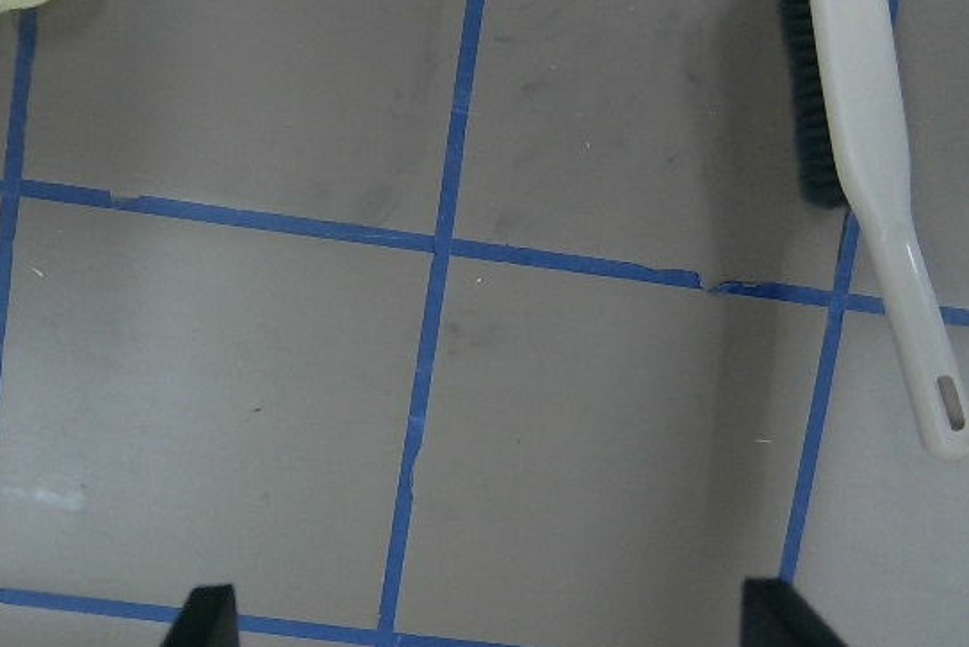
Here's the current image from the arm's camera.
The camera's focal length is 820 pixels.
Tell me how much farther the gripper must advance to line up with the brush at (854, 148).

28.0 cm

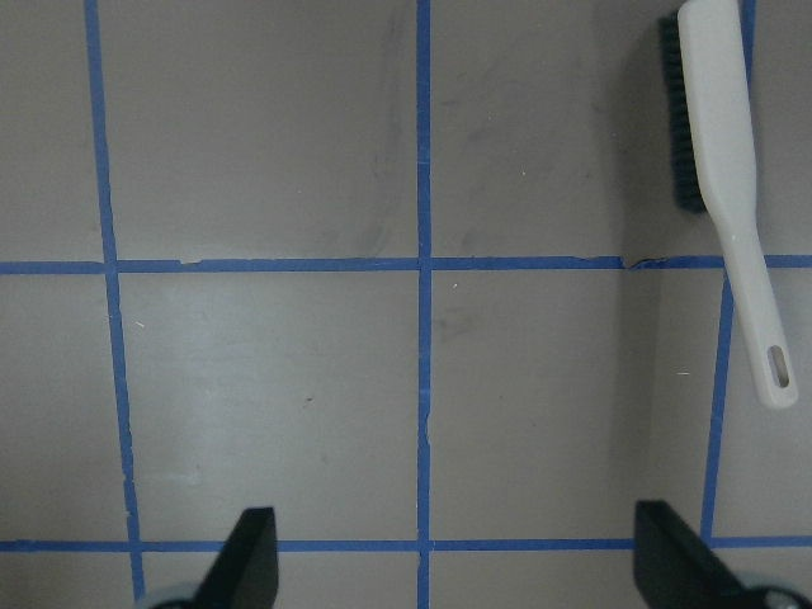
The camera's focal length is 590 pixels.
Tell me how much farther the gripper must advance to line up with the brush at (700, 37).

24.2 cm

